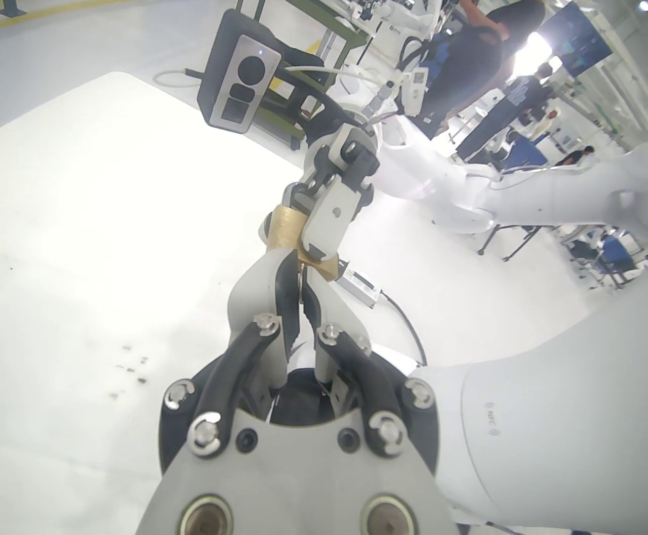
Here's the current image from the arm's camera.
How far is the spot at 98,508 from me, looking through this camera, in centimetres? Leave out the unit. 21.7
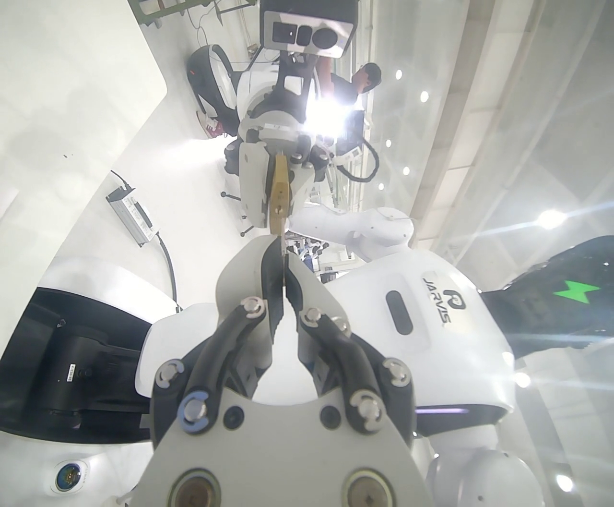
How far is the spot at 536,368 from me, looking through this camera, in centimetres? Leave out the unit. 286.2
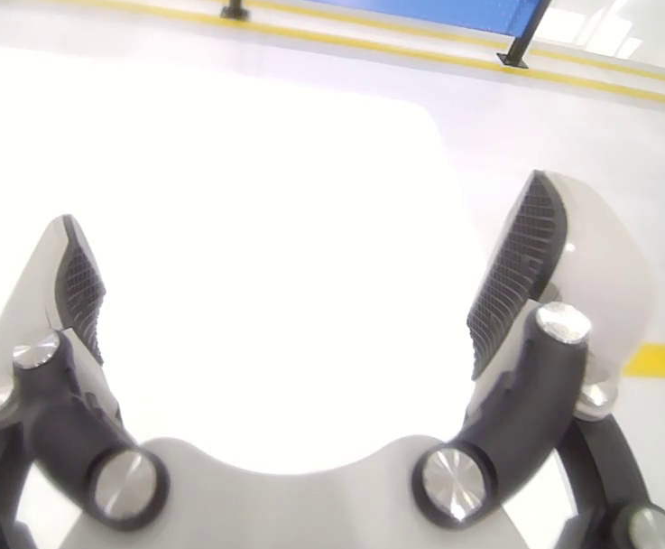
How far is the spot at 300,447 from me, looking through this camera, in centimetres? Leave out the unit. 27.7
